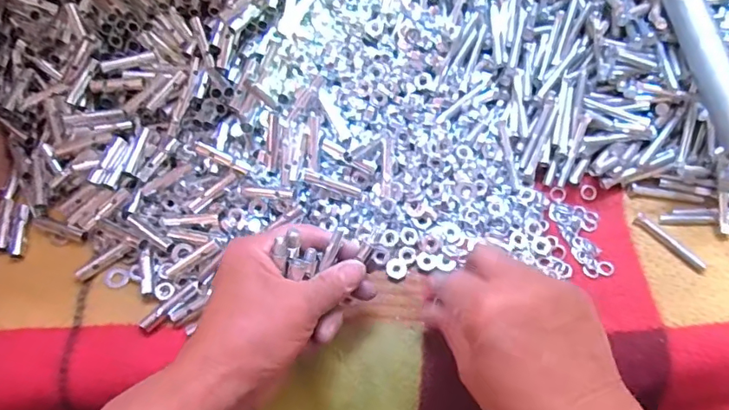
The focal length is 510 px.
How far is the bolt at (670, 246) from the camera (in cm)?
37.0
